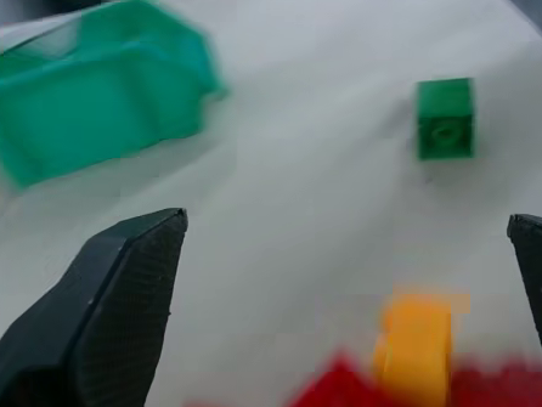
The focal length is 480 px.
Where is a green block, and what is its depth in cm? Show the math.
Position in the image: (445, 108)
Opposite edges: (418, 120), (473, 118)
Size in the image = sqrt((473 - 418)^2 + (120 - 118)^2) = 55 px
Physical size: about 2.9 cm
Depth = focal length * physical size / size in the image = 480 * 2.9 / 55 = 25.3 cm
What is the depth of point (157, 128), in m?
0.348
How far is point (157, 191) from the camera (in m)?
0.317
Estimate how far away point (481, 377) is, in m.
0.154
